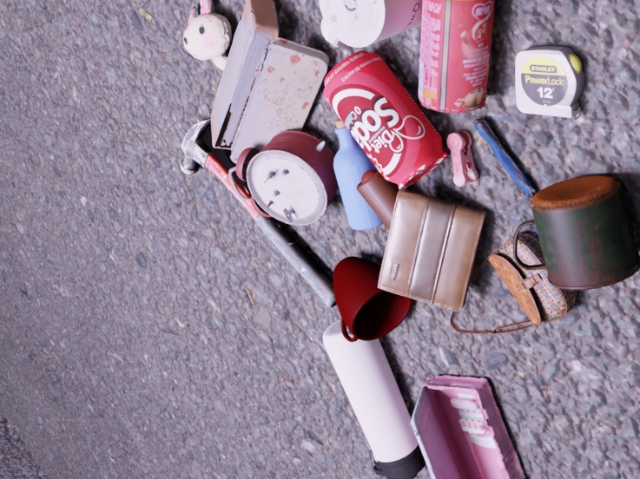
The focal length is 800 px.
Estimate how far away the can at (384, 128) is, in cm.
84.7
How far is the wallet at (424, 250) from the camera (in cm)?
86.5
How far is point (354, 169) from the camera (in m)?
0.906
